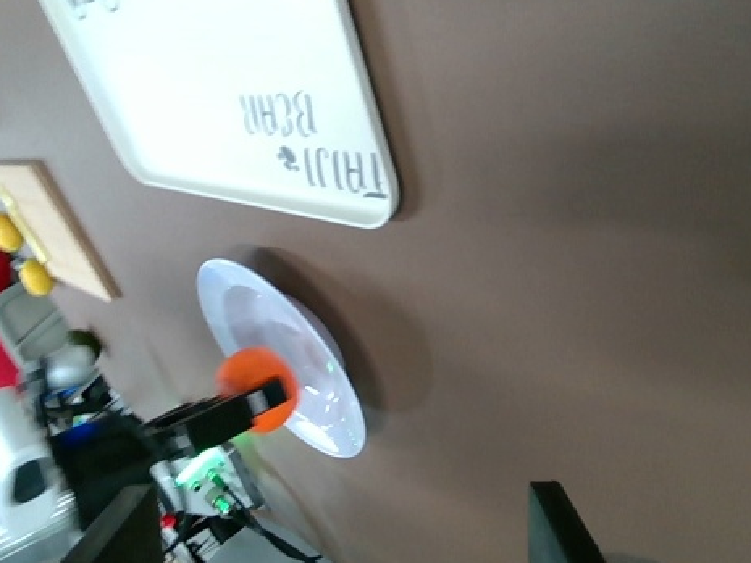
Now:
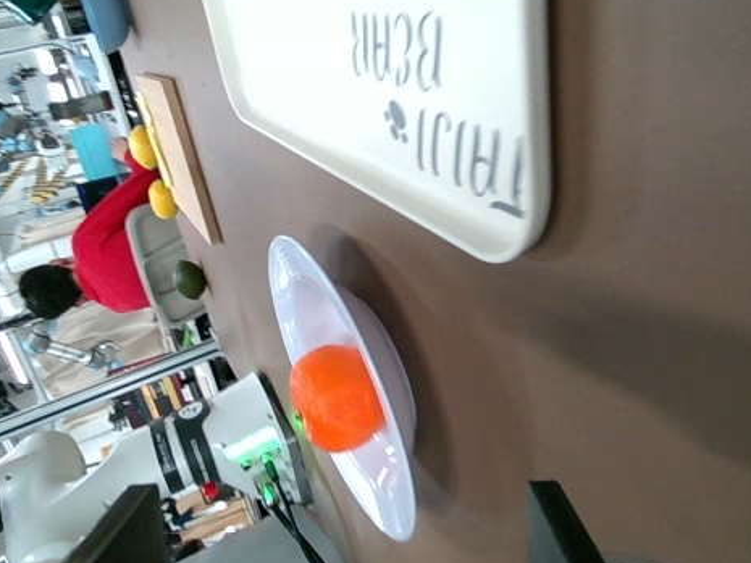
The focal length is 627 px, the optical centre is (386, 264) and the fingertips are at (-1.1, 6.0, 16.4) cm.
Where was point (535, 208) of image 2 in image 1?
[391, 189]
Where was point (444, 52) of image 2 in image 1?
[315, 112]
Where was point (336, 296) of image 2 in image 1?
[270, 288]
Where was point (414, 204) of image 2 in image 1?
[312, 207]
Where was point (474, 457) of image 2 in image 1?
[393, 370]
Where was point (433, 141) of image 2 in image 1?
[317, 166]
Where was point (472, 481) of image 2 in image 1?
[396, 392]
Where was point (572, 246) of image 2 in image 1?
[417, 205]
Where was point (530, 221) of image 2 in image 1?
[390, 197]
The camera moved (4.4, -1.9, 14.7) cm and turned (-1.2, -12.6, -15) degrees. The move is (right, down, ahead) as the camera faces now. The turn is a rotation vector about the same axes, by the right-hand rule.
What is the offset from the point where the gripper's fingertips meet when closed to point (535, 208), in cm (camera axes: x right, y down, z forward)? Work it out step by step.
Match in image 1: (391, 189)
Lens distortion: small, but there's too little parallax to triangulate reliably
Depth by eye ~ 20.7 cm
Right of the camera = (x - centre x) * depth / focal length = (535 - 386) * 20.7 / 627 = 4.9 cm
Down from the camera = (y - centre y) * depth / focal length = (208 - 264) * 20.7 / 627 = -1.8 cm
Offset = (right, down, depth) - fingertips = (4.9, -1.8, 20.7) - (-1.1, 6.0, 16.4) = (6.0, -7.8, 4.3) cm
Between the fingers? no
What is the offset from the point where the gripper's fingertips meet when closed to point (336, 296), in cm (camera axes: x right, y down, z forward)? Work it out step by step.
Match in image 1: (270, 288)
Lens distortion: small
With the camera's turn undone = (270, 288) rotated by (1.2, 12.6, 15) degrees = (407, 262)
Disparity in x = 407 - 336 = 71 px
Pixels from centre = 407 - 386 = 21 px
Depth = (focal length * move right - pixels from centre * move ahead) / disparity = (627 * 4.4 - 21 * 14.7) / 71 = (2758.8 - 308.7) / 71 = 2450.1 / 71 = 34.5 cm
Right of the camera = (x - centre x) * depth / focal length = (336 - 386) * 34.5 / 627 = -2.8 cm
Down from the camera = (y - centre y) * depth / focal length = (296 - 264) * 34.5 / 627 = 1.8 cm
Offset = (right, down, depth) - fingertips = (-2.8, 1.8, 34.5) - (-1.1, 6.0, 16.4) = (-1.7, -4.2, 18.1) cm
Between the fingers? no
